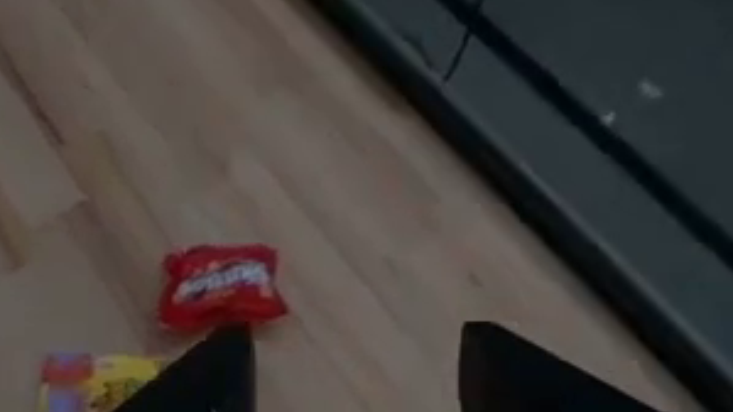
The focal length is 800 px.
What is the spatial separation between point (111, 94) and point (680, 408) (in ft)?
1.449

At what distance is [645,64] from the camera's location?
6.849ft

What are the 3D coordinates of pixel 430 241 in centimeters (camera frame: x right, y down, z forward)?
(4.3, 2.5, 55.7)

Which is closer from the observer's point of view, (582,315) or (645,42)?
(582,315)

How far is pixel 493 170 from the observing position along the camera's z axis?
595 mm

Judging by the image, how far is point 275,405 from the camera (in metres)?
0.463

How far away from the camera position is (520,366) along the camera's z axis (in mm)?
90

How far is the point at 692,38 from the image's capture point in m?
2.191

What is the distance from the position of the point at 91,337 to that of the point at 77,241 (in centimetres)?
6.9

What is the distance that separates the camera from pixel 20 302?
462 millimetres

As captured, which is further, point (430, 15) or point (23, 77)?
point (430, 15)

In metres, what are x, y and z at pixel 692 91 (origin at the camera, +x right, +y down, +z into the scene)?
(0.804, -0.283, 2.065)

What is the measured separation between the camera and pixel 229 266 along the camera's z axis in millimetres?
493

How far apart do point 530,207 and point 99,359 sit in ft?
1.029

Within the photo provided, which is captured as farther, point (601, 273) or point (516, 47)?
point (516, 47)

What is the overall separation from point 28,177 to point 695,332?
0.455 metres

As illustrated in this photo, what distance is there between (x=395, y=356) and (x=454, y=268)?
8.2 cm

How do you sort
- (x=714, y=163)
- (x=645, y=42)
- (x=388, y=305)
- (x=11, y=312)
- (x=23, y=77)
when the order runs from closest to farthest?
(x=11, y=312)
(x=388, y=305)
(x=23, y=77)
(x=714, y=163)
(x=645, y=42)

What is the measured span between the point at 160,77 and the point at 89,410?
0.265 metres

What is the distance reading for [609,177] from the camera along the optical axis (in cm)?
184.1

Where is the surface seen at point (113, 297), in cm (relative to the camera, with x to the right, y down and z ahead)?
(-15.6, 5.7, 47.8)

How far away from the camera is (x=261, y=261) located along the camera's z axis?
50.7 cm

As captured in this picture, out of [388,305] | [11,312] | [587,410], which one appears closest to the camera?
[587,410]
